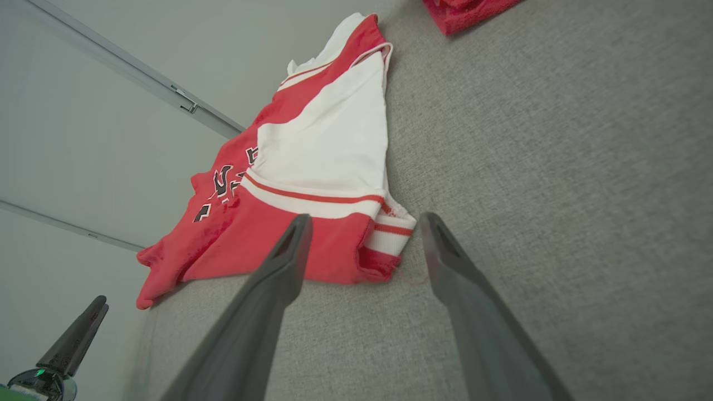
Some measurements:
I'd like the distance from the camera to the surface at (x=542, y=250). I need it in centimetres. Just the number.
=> 9.5
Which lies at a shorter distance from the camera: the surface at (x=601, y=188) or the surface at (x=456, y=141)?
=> surface at (x=601, y=188)
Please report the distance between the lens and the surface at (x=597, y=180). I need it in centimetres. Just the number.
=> 8.9
